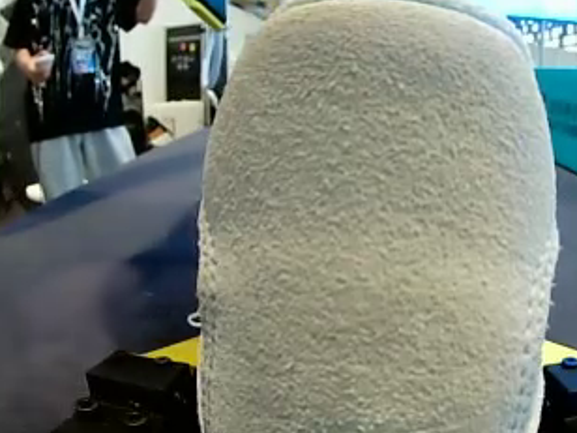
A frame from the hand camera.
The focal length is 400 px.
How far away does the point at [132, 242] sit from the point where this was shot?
287 mm.
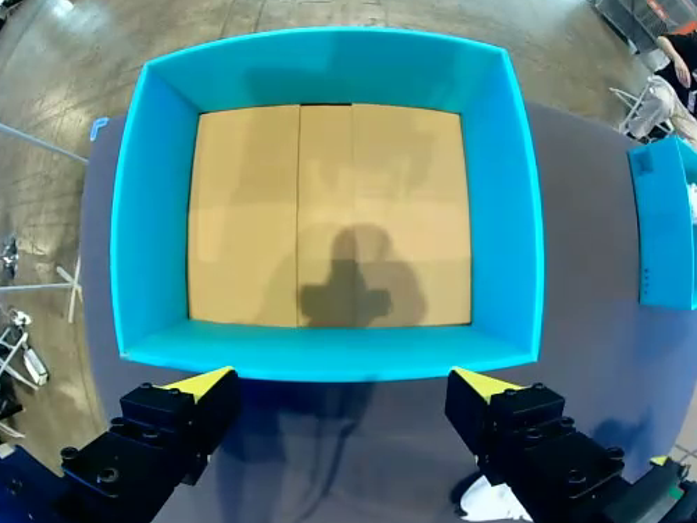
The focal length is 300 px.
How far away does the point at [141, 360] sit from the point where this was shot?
200 mm.
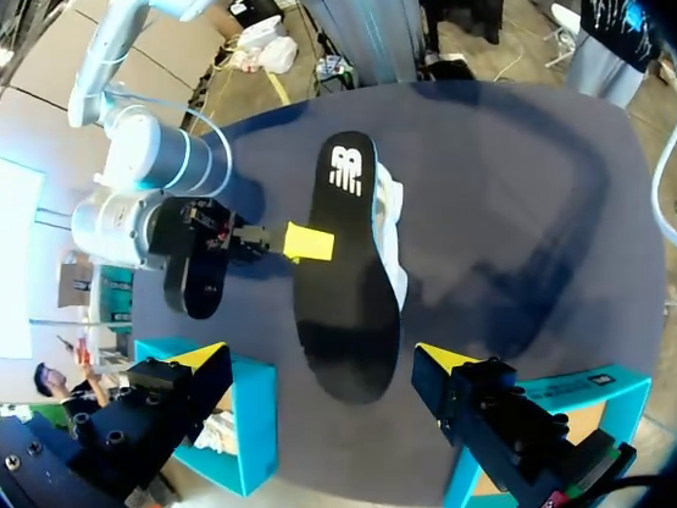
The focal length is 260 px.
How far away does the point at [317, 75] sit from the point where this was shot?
1107 mm.
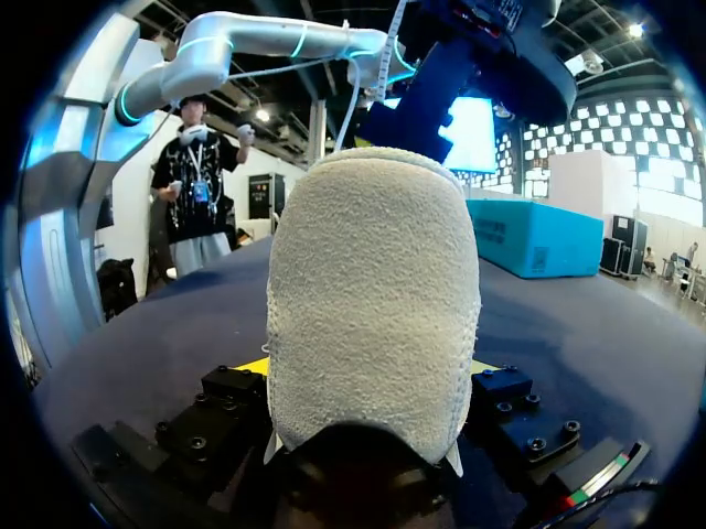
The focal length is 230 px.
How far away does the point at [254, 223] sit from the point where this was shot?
3951 mm.
